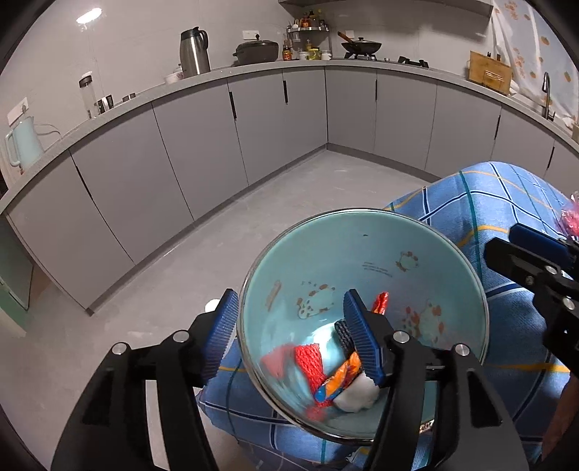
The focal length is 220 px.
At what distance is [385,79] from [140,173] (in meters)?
1.49

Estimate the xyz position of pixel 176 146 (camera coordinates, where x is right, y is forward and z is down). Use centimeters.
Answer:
(-50.9, 84.9, -41.2)

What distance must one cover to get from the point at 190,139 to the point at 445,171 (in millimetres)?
1533

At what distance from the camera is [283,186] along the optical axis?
4.674 ft

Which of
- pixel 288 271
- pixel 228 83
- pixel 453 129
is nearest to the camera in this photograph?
pixel 288 271

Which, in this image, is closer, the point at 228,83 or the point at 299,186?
the point at 228,83

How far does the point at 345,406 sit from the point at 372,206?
1.13 m

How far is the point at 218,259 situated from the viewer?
1.03m

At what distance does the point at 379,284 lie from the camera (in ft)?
0.95

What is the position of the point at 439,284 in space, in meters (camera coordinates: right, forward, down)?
(0.165, 0.203, 0.052)

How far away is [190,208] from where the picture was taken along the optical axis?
1.06m

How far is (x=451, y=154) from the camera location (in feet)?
3.57

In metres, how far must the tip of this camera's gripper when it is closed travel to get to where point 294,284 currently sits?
0.14

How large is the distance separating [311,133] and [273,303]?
5.116ft

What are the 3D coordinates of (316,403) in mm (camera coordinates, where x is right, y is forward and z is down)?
(36, 252, 233)

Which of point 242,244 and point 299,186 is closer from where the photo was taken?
point 242,244

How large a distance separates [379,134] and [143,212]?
1.54 m

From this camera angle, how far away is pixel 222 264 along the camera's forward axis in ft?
3.29

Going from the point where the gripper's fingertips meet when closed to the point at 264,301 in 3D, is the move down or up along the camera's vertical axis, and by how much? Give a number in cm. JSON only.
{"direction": "down", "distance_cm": 2.6}

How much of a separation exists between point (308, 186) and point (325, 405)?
1288mm

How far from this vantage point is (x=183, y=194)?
3.251ft

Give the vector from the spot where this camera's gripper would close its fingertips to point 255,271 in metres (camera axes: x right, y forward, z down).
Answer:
(-0.030, 0.059, -0.006)

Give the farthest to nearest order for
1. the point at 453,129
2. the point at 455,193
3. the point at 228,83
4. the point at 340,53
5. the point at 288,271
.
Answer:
the point at 340,53
the point at 453,129
the point at 228,83
the point at 455,193
the point at 288,271

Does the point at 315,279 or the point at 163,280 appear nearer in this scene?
the point at 315,279

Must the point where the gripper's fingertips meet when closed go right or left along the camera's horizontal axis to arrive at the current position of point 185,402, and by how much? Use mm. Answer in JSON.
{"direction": "left", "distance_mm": 28}

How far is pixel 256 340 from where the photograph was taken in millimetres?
166

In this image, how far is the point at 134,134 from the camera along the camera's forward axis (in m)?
0.67
